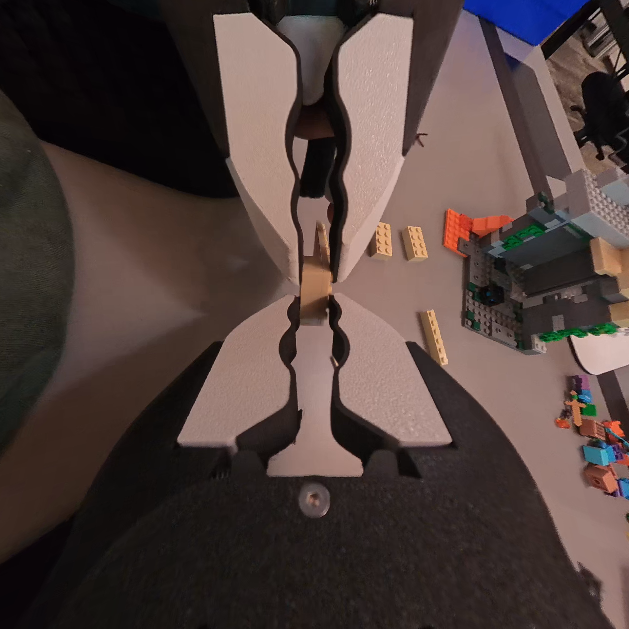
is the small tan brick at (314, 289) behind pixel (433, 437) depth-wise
Yes

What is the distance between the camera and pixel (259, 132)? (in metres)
Approximately 0.095 m.

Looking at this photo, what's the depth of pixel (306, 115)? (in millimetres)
The depth is 140 mm.

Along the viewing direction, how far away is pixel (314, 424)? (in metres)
Its depth is about 0.182 m.

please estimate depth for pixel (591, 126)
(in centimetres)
159.4 cm from the camera.

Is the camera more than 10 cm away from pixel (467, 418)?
No

